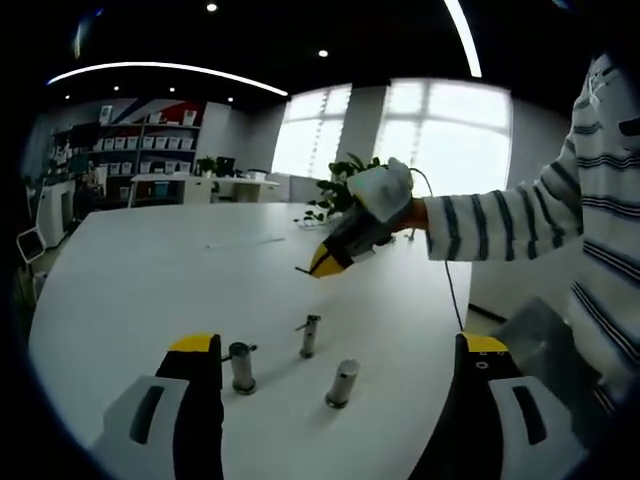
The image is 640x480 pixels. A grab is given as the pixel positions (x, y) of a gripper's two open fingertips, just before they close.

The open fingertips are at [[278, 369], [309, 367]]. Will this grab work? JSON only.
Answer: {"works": false, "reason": "misses"}

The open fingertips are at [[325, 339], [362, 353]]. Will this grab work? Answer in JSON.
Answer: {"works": false, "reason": "misses"}

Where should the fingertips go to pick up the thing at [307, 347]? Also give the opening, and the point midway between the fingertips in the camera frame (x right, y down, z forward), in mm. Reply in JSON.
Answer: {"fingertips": [[297, 332], [321, 340]], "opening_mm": 31, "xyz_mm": [-30, 112, 236]}

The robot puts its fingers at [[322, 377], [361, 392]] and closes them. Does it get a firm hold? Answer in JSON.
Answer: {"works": true}

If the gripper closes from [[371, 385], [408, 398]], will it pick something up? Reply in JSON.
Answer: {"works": false, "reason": "misses"}

